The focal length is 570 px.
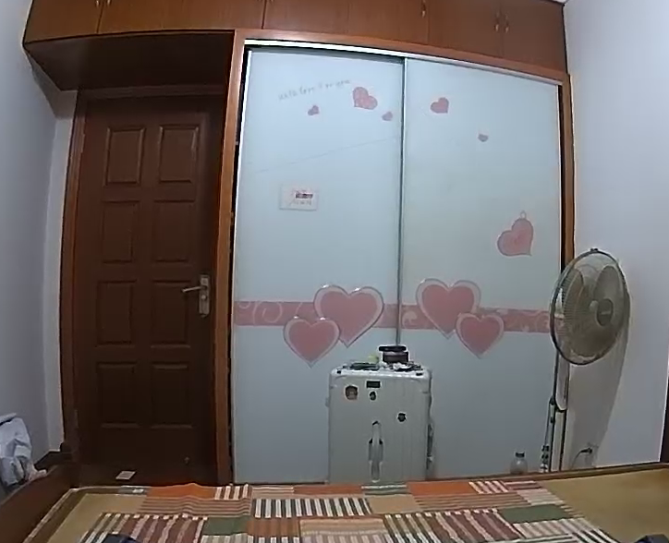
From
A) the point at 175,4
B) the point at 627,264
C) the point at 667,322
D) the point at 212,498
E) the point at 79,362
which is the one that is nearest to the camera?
the point at 212,498

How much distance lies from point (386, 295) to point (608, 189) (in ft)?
3.485

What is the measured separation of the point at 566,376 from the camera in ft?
6.986

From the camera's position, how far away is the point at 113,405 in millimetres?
2774

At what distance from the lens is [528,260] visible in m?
2.462

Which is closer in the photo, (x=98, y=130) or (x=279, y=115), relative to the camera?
(x=279, y=115)

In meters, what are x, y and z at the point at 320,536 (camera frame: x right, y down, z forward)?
(-0.038, 0.559, 1.116)

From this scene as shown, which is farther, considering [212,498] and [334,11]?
[334,11]

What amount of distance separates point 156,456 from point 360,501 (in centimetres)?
179.8

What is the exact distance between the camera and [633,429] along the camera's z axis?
1.914 meters

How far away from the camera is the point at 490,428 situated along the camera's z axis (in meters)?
2.368

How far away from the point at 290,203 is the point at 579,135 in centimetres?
137.2

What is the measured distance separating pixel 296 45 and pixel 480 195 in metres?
1.059

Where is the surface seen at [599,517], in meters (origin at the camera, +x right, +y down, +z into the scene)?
(0.637, 0.576, 1.164)

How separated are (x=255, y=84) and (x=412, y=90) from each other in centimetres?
68.8

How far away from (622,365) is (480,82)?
1.420 m

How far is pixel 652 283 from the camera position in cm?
188.5

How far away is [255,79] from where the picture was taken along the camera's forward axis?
2397mm

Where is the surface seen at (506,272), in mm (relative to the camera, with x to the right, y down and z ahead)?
(759, -7, 2443)

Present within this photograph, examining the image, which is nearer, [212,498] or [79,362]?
[212,498]

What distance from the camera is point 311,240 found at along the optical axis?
237.5 cm

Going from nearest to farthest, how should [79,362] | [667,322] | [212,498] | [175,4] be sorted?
[212,498], [667,322], [175,4], [79,362]

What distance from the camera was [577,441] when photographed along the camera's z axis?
7.141 feet
